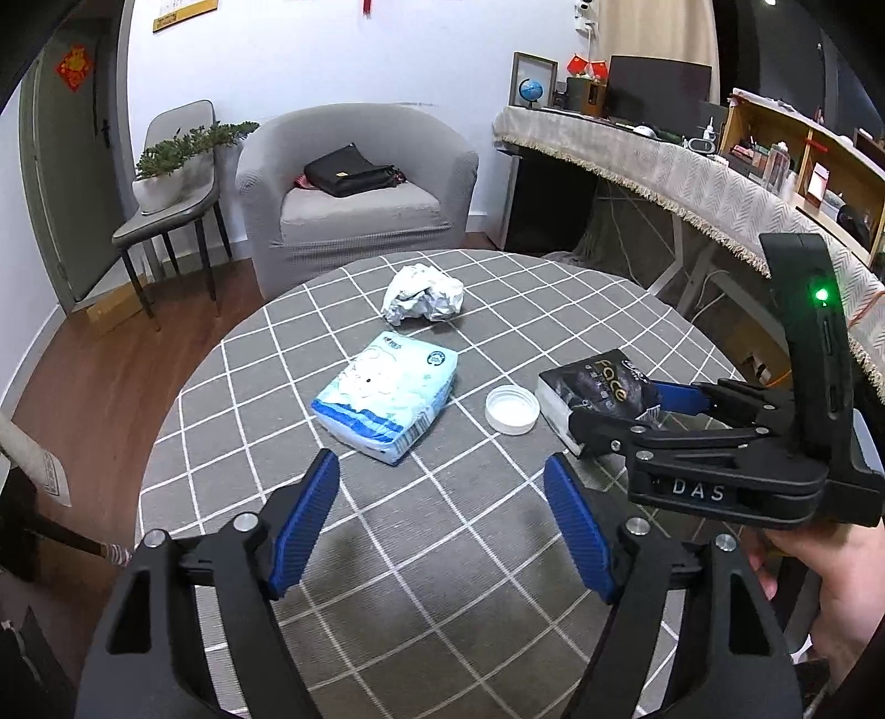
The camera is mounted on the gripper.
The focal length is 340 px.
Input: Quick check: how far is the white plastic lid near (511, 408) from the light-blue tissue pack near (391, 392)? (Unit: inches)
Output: 2.7 inches
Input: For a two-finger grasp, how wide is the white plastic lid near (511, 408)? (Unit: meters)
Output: 0.032 meters
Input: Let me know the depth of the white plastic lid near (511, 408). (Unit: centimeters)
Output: 19.3 centimeters
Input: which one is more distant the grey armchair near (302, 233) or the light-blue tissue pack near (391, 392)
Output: the grey armchair
